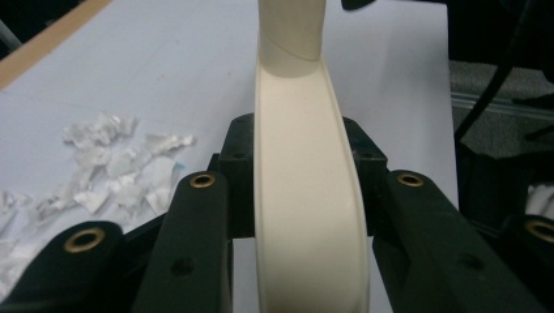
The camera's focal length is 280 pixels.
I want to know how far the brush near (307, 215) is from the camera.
2.8in
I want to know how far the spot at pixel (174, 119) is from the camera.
11.2in
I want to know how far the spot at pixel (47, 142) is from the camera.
11.0in
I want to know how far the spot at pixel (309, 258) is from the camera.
2.6in
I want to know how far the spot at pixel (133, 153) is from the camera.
10.4in
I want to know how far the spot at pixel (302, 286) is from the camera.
2.6in
